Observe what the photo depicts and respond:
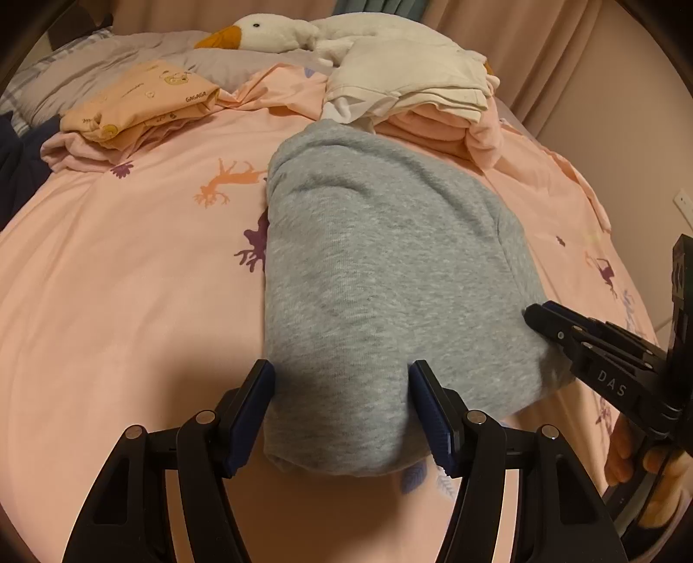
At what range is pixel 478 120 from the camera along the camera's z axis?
0.267 m

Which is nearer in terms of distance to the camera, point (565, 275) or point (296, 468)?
point (296, 468)

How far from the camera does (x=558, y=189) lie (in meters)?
0.440

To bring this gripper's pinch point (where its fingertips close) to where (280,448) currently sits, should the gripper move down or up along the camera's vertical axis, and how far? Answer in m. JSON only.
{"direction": "down", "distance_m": 0.027}

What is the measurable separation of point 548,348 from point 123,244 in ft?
1.005

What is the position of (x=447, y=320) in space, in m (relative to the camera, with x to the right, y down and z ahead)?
(0.054, 0.012, 0.133)

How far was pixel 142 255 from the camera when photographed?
142 millimetres

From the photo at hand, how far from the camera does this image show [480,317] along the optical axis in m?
0.142

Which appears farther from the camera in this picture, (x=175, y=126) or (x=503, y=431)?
(x=175, y=126)

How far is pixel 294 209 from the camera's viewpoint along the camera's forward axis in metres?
0.135

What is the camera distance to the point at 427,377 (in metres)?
0.095

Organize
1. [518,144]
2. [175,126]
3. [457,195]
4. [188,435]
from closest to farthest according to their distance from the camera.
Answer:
[188,435]
[457,195]
[175,126]
[518,144]

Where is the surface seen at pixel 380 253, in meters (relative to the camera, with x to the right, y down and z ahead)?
(0.016, -0.021, 0.126)

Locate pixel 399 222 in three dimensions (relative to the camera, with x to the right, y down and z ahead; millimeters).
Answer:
(30, -42, 143)

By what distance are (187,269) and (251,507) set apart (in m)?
0.142

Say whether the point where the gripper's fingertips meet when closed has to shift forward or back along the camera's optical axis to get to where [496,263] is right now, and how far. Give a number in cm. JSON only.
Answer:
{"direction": "forward", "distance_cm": 4.0}

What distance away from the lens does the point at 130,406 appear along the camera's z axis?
0.306 feet

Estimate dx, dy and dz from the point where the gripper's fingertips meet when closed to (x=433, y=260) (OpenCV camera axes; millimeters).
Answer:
(50, -56, 16)

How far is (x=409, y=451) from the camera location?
9.5cm

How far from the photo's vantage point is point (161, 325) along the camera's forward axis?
0.124 m

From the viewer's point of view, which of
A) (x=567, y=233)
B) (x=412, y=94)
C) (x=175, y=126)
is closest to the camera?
(x=175, y=126)

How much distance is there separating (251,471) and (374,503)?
6.2 centimetres

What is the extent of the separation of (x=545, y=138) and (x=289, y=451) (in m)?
1.774

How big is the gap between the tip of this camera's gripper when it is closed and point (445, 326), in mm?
56

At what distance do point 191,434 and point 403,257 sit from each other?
122mm

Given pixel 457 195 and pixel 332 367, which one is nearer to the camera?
pixel 332 367

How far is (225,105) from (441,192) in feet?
1.130
